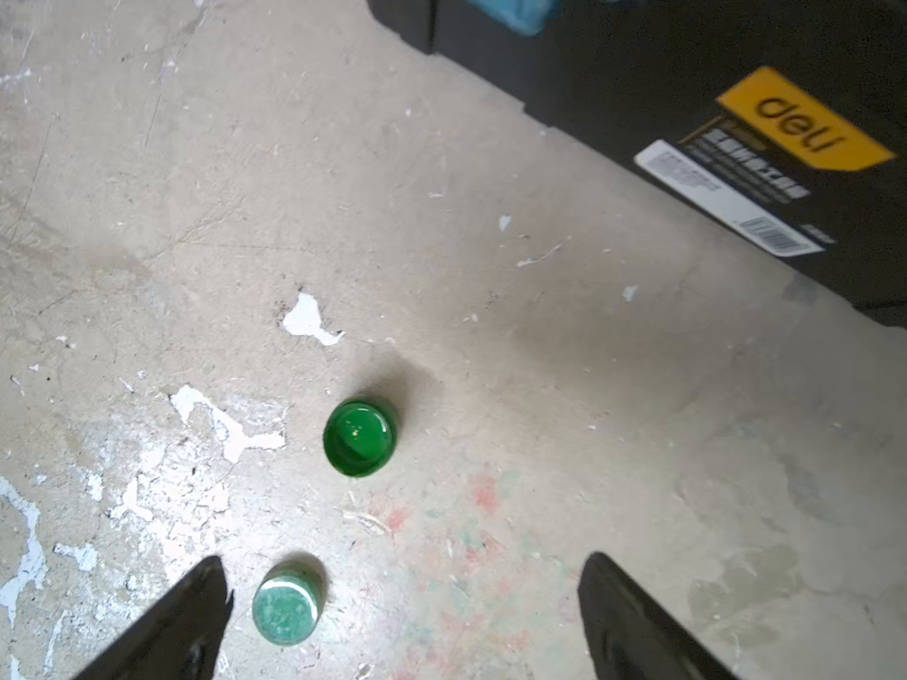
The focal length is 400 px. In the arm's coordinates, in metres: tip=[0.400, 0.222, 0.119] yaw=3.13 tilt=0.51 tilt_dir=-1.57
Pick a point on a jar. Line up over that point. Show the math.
Jar: at (361, 438)
Spot straight below the gripper: (405, 469)
Offset right in the picture: about -0.019 m
Offset up in the picture: about 0.019 m
Picture right, in the arm's axes = (cos(yaw), sin(yaw)) = (cos(3.13), sin(3.13)) = (-1.000, 0.012)
Picture up, in the arm's axes = (-sin(yaw), cos(yaw)) = (-0.012, -1.000)
Move = offset right * picture right + offset up * picture up = -0.019 * (-1.000, 0.012) + 0.019 * (-0.012, -1.000) = (0.019, -0.019) m
Goal = tip + move = (0.400, 0.222) + (0.019, -0.019) = (0.419, 0.203) m
Length of the move = sqrt(0.019^2 + (-0.019)^2) = 0.027 m
Already lined up (within 0.02 m)? 0.027 >= 0.02, so no
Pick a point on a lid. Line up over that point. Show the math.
Lid: at (285, 611)
Spot straight below the gripper: (405, 469)
Offset right in the picture: about -0.057 m
Offset up in the picture: about -0.063 m
Picture right, in the arm's axes = (cos(yaw), sin(yaw)) = (cos(3.13), sin(3.13)) = (-1.000, 0.012)
Picture up, in the arm's axes = (-sin(yaw), cos(yaw)) = (-0.012, -1.000)
Move = offset right * picture right + offset up * picture up = -0.057 * (-1.000, 0.012) + (-0.063) * (-0.012, -1.000) = (0.058, 0.062) m
Goal = tip + move = (0.400, 0.222) + (0.058, 0.062) = (0.458, 0.284) m
Length of the move = sqrt(0.058^2 + 0.062^2) = 0.085 m
Already lined up (within 0.02 m)? 0.085 >= 0.02, so no
